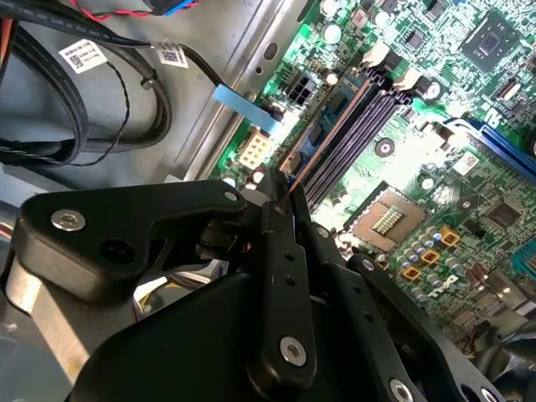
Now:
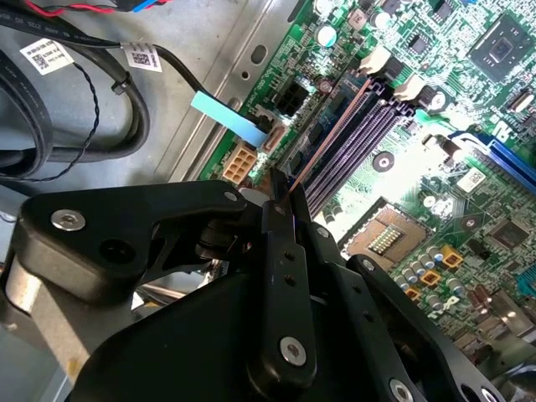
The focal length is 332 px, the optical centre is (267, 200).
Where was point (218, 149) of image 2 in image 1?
[234, 138]
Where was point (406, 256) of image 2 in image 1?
[407, 236]
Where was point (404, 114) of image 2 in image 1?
[402, 102]
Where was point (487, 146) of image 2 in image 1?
[479, 131]
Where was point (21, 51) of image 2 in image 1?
[60, 52]
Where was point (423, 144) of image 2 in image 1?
[420, 131]
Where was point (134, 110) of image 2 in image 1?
[158, 103]
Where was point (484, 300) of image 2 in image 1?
[481, 277]
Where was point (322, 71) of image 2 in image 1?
[329, 65]
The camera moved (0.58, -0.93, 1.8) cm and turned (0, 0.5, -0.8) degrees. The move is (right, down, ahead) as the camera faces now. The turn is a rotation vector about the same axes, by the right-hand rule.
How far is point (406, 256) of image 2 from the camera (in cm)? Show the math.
Same point in image 1: (407, 236)
Lens distortion: small
With the camera's turn undone = (407, 236) rotated by (0, -0.5, 0.8) degrees = (403, 238)
Disparity in y = 238 - 256 = -18 px
Pixels from centre = 238 - 200 = 38 px
Depth = (focal length × move down - pixels from centre × move ahead) / disparity = (332 × (-0.93) - 38 × 1.8) / (-18) = (-308.76 - 68.4) / (-18) = -377.16 / (-18) = 21.0 cm
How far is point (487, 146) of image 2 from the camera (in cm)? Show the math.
Same point in image 1: (479, 131)
Lens distortion: small
With the camera's turn undone = (479, 131) rotated by (0, -0.5, 0.8) degrees = (476, 134)
Disparity in y = 134 - 146 = -12 px
Pixels from centre = 134 - 200 = -66 px
Depth = (focal length × move down - pixels from centre × move ahead) / disparity = (332 × (-0.93) - (-66) × 1.8) / (-12) = (-308.76 - (-118.8)) / (-12) = -189.96 / (-12) = 15.8 cm
